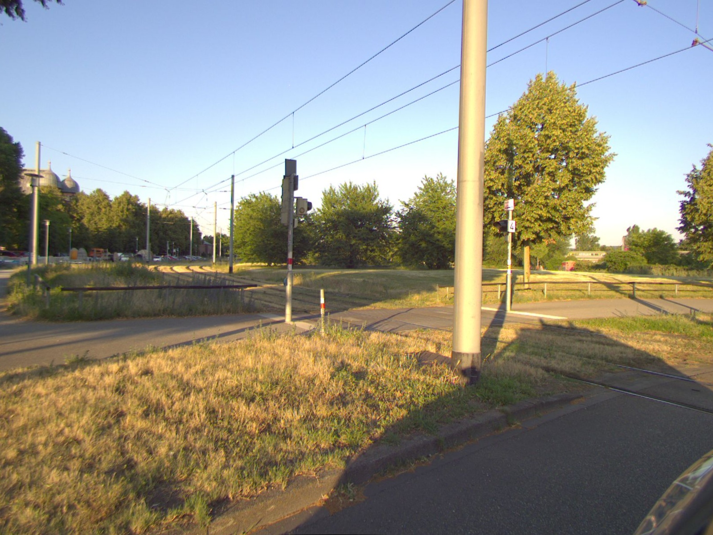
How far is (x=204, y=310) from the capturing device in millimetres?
11463

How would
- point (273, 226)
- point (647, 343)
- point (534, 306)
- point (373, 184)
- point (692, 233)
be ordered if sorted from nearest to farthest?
point (647, 343)
point (534, 306)
point (692, 233)
point (273, 226)
point (373, 184)

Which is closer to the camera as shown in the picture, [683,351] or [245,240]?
[683,351]

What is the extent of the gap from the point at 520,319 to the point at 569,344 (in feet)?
12.6

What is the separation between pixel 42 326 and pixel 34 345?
196cm

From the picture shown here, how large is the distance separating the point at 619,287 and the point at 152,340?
2347 centimetres

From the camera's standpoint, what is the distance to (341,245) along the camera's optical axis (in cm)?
4882

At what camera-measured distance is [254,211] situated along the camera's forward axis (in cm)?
4939

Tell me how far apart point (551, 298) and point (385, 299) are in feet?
22.1

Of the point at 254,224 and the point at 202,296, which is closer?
the point at 202,296

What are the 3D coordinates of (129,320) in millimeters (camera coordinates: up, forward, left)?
(-1141, 9679, 5101)

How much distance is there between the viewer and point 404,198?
48365mm

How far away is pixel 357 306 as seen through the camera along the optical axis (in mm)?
14506

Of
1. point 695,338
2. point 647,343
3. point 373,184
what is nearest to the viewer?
point 647,343

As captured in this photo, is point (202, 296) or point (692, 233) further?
point (692, 233)

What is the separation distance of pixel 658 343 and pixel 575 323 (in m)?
2.71

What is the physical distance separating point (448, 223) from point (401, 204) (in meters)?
7.82

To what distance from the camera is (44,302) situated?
33.5 feet

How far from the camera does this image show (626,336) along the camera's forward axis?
389 inches

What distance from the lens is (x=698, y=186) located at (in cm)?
2394

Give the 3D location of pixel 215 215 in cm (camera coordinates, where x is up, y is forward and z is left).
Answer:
(700, 6048, 1961)

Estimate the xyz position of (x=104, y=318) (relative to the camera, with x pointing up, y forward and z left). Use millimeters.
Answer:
(-1117, 9724, 5708)

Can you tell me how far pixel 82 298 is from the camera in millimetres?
11482
